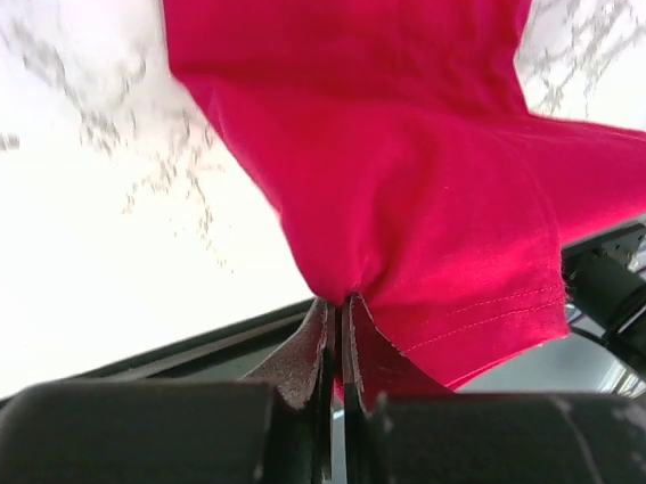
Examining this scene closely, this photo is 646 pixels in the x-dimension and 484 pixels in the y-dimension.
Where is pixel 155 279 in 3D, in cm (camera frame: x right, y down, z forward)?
(-9.1, 2.1, 24.7)

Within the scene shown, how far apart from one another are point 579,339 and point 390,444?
68.1 centimetres

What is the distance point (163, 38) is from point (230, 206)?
88 mm

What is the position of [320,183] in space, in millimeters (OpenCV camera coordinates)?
(-1, -19, 150)

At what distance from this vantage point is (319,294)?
136 mm

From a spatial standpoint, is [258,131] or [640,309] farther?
[640,309]

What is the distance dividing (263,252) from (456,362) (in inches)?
5.83

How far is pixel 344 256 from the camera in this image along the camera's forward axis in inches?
5.34

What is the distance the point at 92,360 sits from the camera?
26.0 centimetres

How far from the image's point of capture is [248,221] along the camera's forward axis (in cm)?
25.3

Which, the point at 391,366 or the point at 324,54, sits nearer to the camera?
the point at 391,366

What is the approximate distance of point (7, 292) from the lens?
0.215 m

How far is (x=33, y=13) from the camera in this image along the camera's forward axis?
162 millimetres

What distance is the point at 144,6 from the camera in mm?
174

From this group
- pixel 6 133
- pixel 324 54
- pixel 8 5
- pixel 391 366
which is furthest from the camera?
pixel 324 54

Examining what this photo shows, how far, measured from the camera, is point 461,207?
159 mm

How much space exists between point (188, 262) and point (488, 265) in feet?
0.533

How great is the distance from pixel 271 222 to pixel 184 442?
23.1cm

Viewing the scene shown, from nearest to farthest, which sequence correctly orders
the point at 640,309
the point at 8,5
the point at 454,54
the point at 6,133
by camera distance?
the point at 8,5 < the point at 6,133 < the point at 454,54 < the point at 640,309

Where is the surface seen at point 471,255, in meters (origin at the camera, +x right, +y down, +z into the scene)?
(0.052, 0.005, 0.155)

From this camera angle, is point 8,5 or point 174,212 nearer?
point 8,5

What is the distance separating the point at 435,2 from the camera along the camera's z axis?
8.69 inches
